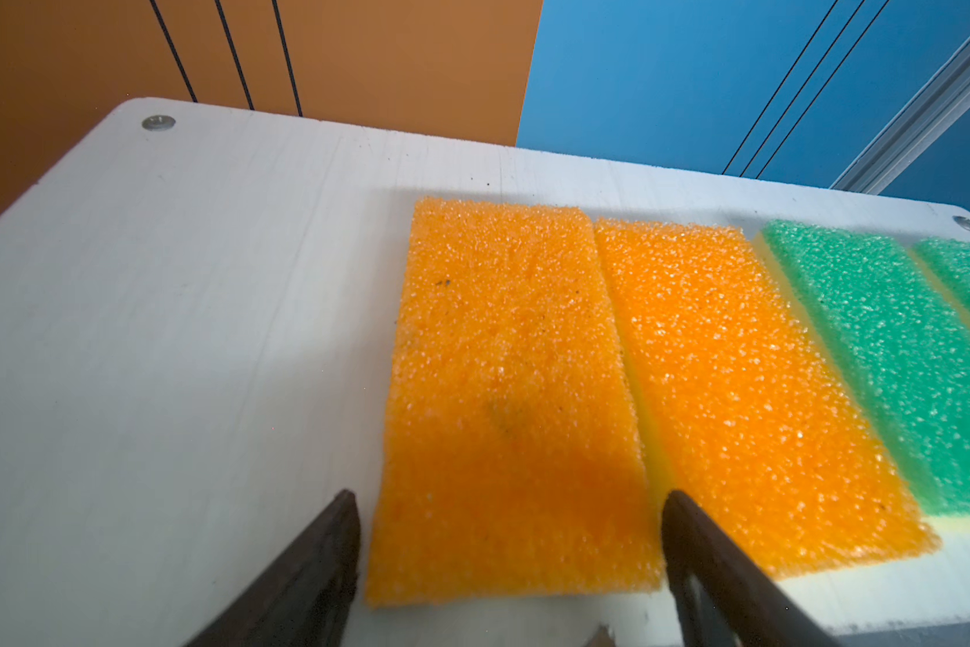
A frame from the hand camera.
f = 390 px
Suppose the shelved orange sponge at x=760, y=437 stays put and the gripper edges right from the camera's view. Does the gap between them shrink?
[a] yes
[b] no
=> a
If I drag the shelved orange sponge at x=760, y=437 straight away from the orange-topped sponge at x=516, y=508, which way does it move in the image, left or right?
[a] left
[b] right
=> b
